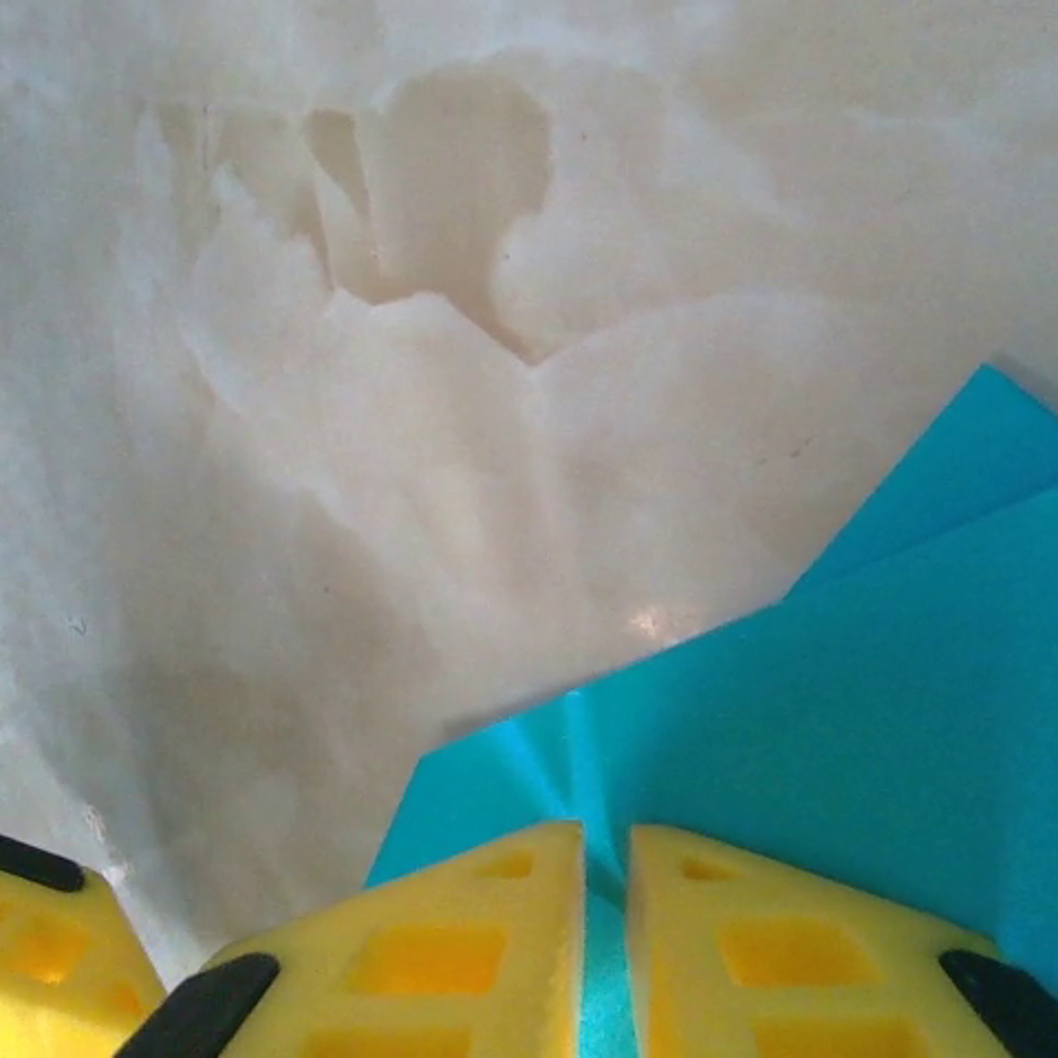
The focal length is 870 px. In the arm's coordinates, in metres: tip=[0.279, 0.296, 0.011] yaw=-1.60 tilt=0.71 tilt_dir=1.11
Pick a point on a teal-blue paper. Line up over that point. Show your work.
Teal-blue paper: at (1039, 728)
Where the gripper would land: (621, 866)
Offset right in the image: about 0.040 m
Offset up in the image: about 0.026 m
Image right, in the arm's axes = (cos(yaw), sin(yaw)) = (cos(-1.60), sin(-1.60)) = (-0.029, -1.000)
Image up, in the arm's axes = (-sin(yaw), cos(yaw)) = (1.000, -0.029)
Move = offset right * image right + offset up * image up = 0.040 * (-0.029, -1.000) + 0.026 * (1.000, -0.029) = (0.025, -0.041) m
Goal = tip + move = (0.279, 0.296) + (0.025, -0.041) = (0.304, 0.255) m
Distance to move = sqrt(0.025^2 + (-0.041)^2) = 0.048 m
Lined up to begin with (within 0.02 m)? 0.048 >= 0.02, so no
